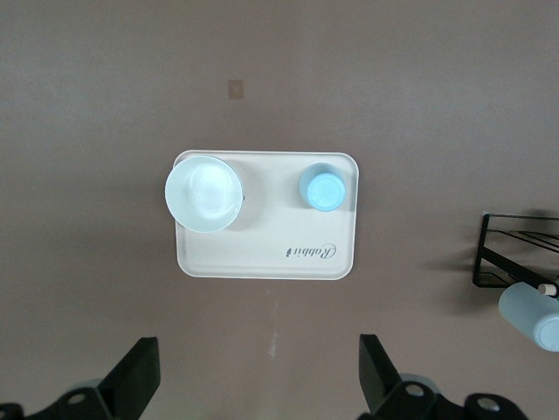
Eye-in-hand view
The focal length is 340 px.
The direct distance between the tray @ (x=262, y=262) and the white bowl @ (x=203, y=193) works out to 158 millimeters.
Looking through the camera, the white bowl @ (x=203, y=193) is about 559 millimeters away.
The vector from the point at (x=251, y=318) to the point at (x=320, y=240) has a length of 196 millimeters.
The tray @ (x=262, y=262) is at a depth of 600 millimeters.
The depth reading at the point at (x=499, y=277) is 591 millimeters.
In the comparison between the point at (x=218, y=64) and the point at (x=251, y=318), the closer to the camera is the point at (x=218, y=64).
